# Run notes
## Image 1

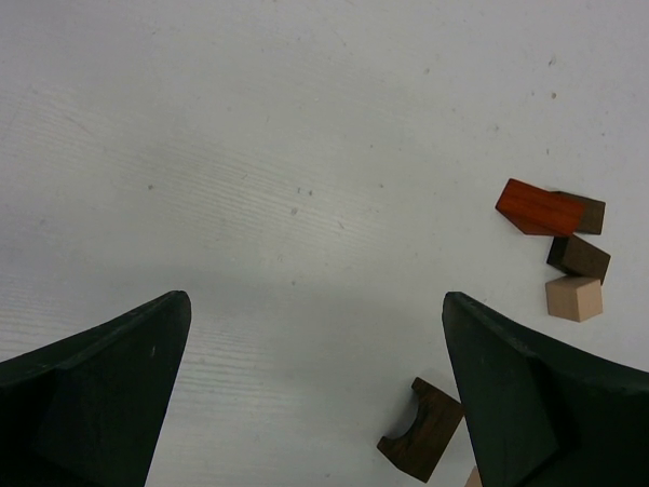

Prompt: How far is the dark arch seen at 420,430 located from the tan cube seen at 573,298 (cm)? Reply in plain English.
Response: The distance is about 16.9 centimetres.

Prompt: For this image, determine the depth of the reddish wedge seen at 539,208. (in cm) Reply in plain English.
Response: It's 32.1 centimetres away.

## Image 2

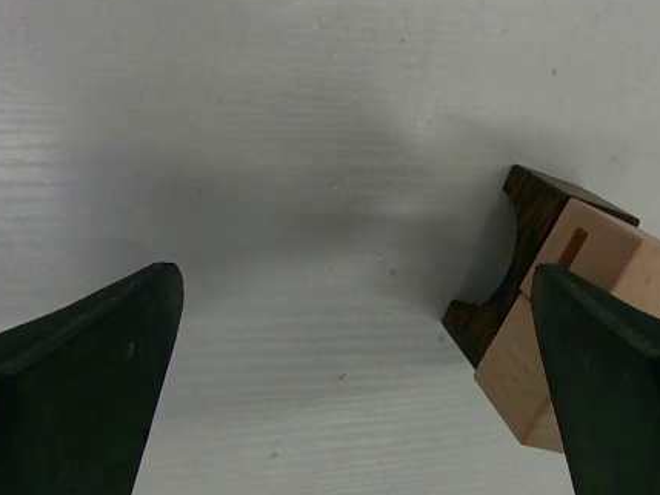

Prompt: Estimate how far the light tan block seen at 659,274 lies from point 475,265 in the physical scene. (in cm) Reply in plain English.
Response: That's roughly 6.7 centimetres.

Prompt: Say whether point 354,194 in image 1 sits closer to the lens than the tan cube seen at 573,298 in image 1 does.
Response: yes

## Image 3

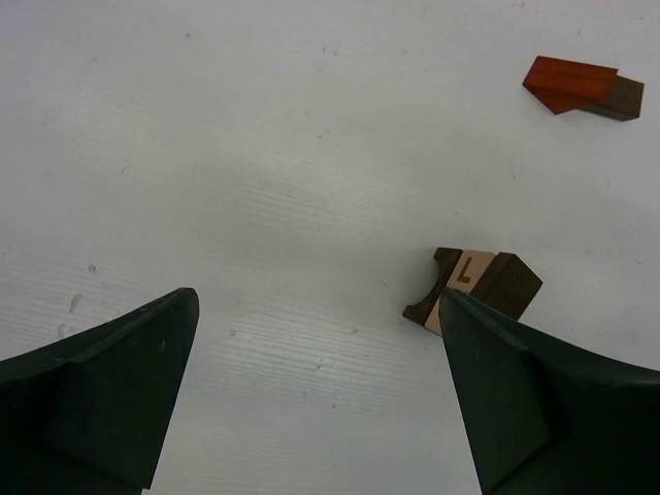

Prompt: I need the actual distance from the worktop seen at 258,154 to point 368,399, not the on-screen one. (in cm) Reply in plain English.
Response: Roughly 19.0 centimetres.

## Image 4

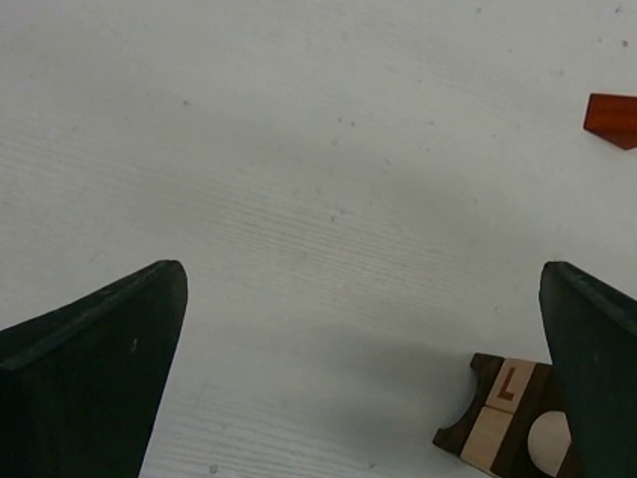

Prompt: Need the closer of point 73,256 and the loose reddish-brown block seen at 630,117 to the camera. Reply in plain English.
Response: Point 73,256 is closer to the camera.

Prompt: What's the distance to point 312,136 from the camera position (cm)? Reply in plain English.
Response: Roughly 34.1 centimetres.

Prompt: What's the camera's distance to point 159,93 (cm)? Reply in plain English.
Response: It's roughly 32.0 centimetres from the lens.

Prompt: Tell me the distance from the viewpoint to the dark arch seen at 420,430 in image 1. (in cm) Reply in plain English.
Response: Somewhere near 28.8 centimetres.

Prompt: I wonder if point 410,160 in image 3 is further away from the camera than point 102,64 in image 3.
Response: yes

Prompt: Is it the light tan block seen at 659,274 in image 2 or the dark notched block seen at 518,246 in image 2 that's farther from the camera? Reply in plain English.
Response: The dark notched block is more distant.

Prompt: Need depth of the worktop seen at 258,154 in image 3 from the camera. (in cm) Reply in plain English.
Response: Roughly 26.1 centimetres.

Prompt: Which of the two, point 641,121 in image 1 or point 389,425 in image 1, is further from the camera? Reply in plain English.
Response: I think point 641,121 in image 1.

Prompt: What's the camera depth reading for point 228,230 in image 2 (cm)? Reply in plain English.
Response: I'd say 17.3 centimetres.

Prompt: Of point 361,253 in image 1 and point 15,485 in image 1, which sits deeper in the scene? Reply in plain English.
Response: Probably point 361,253 in image 1.

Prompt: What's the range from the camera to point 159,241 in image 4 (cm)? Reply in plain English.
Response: I'd estimate 31.3 centimetres.

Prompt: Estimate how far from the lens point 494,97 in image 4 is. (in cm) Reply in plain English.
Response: Roughly 38.0 centimetres from the viewpoint.

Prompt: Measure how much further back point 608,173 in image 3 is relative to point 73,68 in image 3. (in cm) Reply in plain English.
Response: Around 13.1 centimetres deeper.

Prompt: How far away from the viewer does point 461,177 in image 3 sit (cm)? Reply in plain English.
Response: Approximately 30.8 centimetres.

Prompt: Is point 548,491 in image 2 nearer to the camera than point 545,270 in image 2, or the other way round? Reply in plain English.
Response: Going with point 545,270 in image 2.

